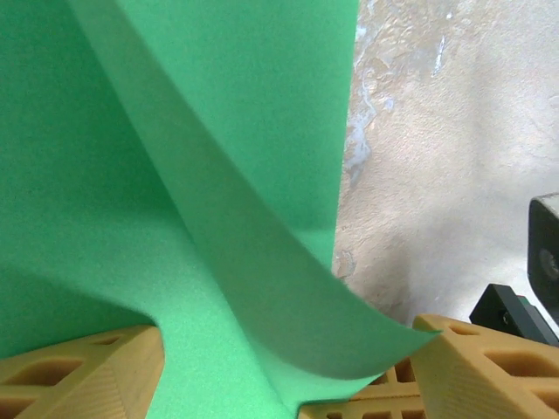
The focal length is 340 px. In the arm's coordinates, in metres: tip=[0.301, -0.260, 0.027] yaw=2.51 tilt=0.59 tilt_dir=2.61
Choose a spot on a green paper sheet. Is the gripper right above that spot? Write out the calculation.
Green paper sheet: at (100, 257)
Spot straight below the gripper: (250, 301)
Offset right in the picture ≈ -0.038 m
Offset up in the picture ≈ 0.028 m
Picture right, in the arm's axes = (cos(yaw), sin(yaw)) = (cos(2.51), sin(2.51)) = (-0.807, 0.590)
Picture up, in the arm's axes = (-sin(yaw), cos(yaw)) = (-0.590, -0.807)
Move = offset right × picture right + offset up × picture up = -0.038 × (-0.807, 0.590) + 0.028 × (-0.590, -0.807) = (0.014, -0.045) m
Goal = tip + move = (0.301, -0.260) + (0.014, -0.045) = (0.315, -0.305) m
Distance to move = √(0.014² + (-0.045)²) = 0.047 m
Lined up (within 0.02 m)? 0.047 ≥ 0.02, so no
